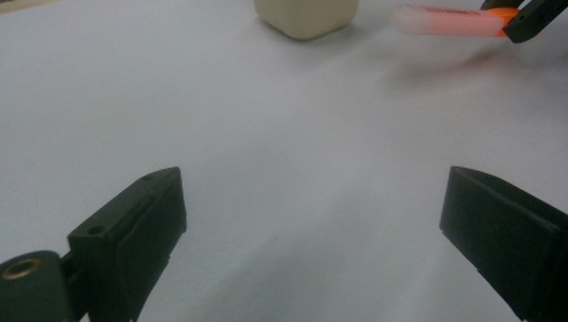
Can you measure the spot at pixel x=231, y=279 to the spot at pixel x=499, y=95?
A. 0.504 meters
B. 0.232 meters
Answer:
B
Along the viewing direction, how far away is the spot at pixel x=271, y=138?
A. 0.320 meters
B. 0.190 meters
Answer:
B
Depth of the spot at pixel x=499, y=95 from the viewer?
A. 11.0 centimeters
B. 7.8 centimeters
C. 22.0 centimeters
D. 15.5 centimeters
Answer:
C
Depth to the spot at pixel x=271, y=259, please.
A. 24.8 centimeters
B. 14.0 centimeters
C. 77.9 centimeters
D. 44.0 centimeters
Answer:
B
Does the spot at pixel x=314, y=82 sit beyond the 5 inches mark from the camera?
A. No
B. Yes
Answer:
B
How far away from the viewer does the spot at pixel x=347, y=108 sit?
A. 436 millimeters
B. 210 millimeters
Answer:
B
